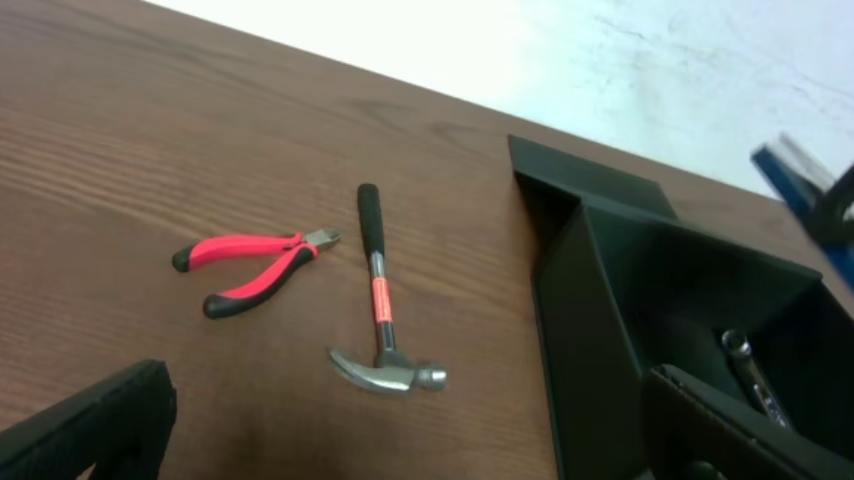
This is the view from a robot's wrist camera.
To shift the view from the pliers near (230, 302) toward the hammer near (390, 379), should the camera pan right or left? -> Right.
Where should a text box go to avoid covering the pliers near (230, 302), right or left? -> Right.
